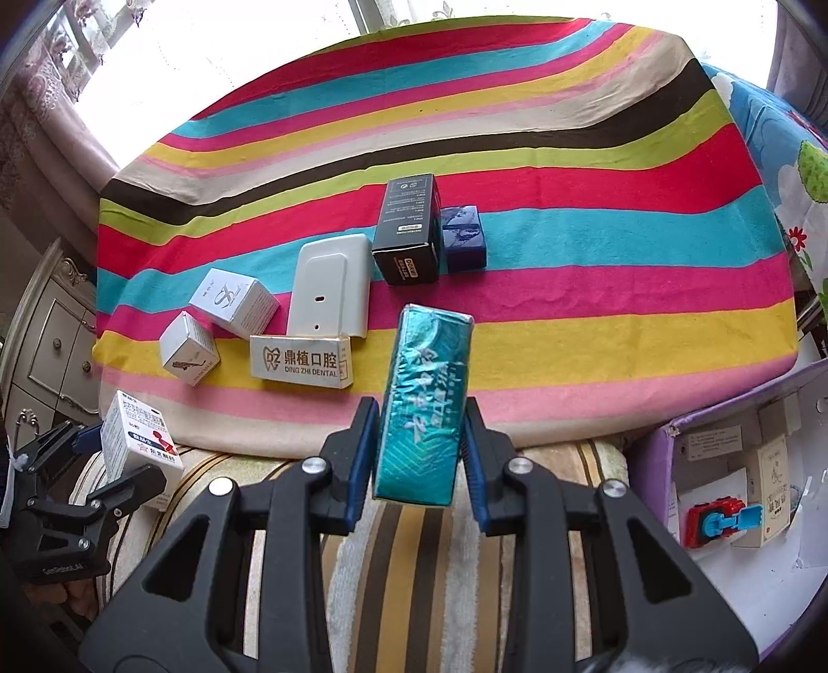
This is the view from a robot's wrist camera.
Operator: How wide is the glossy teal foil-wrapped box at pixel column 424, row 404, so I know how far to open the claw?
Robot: 0.026 m
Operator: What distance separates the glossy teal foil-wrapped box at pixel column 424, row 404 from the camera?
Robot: 0.101 m
